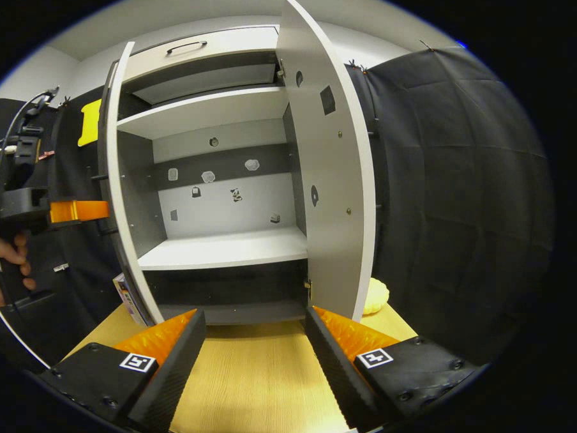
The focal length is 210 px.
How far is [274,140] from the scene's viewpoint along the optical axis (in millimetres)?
688

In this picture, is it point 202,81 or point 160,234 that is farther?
point 160,234

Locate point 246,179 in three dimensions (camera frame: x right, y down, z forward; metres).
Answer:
(-0.148, -0.151, 0.703)

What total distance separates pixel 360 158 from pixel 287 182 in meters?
0.548

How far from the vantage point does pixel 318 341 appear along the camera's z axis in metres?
0.107

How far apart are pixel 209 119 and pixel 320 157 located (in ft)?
1.510

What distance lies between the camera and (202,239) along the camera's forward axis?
657 millimetres

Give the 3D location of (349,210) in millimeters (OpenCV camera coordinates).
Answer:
(73, -8, 237)

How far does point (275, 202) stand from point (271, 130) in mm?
298

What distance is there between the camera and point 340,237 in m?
0.275

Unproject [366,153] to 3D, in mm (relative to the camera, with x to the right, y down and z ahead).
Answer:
(82, -72, 191)

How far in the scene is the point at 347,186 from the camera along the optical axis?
0.233m

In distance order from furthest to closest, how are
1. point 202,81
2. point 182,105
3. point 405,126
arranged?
point 405,126
point 202,81
point 182,105

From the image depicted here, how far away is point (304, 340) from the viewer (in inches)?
21.23

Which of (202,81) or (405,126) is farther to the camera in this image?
(405,126)

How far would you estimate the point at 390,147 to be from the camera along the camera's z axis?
94.6 centimetres

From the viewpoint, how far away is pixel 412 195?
891 millimetres

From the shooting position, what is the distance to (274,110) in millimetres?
575

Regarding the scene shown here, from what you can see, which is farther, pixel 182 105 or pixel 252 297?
pixel 252 297

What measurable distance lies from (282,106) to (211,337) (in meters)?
0.880

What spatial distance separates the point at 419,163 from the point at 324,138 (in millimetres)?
826

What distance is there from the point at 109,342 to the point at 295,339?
0.685m

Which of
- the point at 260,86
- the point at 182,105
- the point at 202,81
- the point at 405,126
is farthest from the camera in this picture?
the point at 405,126
